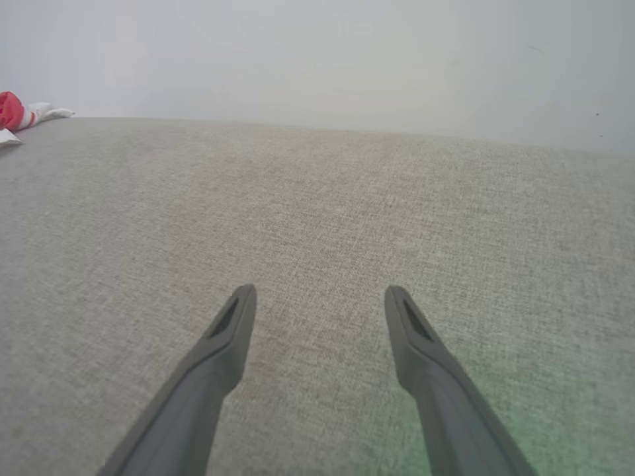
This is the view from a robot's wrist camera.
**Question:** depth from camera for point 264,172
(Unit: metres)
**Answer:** About 0.214 m

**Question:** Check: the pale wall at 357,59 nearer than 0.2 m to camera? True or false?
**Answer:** False

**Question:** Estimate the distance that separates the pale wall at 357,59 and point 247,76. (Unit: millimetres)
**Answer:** About 170 mm

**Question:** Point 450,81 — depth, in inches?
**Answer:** About 15.4 in

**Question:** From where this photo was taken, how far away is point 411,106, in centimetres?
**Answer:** About 42.7 cm

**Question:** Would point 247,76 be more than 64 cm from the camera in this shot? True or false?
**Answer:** False

